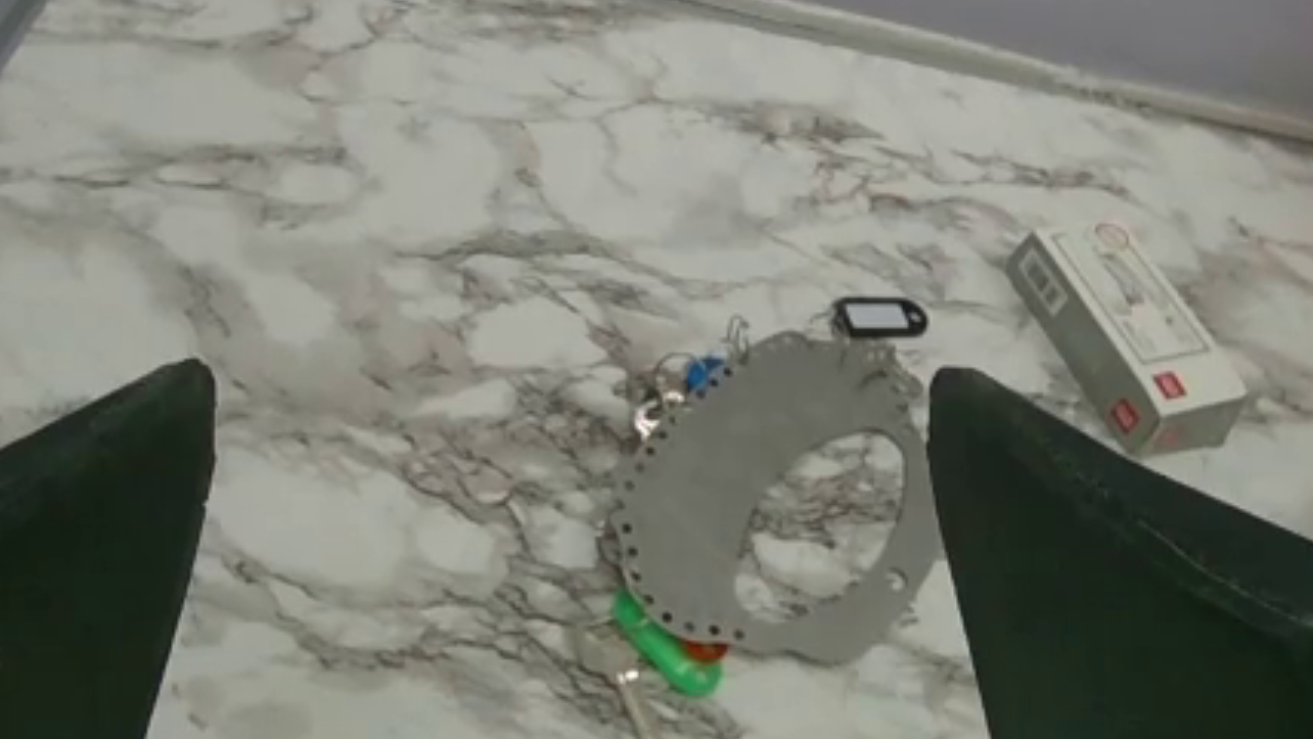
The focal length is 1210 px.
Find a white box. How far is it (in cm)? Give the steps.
Location: (1161, 384)
Edge pixels: (1051, 232), (1206, 445)
Apparent span = √((1206 - 1051)² + (445 - 232)²) = 263 px
Real span ≈ 11.9 cm
Distance = focal length × real span / apparent span = 1210 × 11.9 / 263 = 54.7 cm
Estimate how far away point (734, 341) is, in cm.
53.7
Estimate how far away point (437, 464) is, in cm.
46.7
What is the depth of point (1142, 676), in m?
0.090
